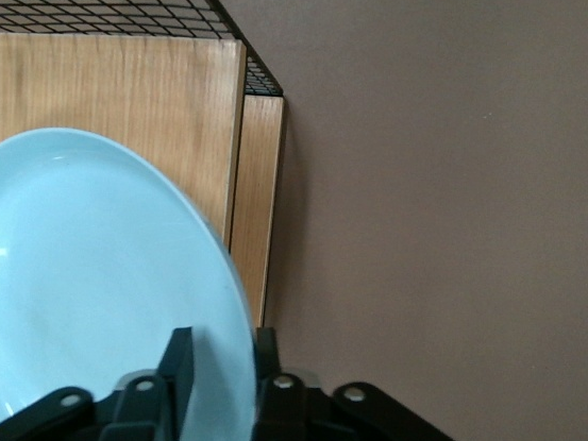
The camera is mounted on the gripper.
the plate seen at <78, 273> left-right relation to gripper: left
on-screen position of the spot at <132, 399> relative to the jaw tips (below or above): below
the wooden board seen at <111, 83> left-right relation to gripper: left
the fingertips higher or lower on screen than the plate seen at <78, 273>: lower
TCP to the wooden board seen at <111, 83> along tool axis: 1.8in
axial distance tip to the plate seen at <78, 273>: 1.0in
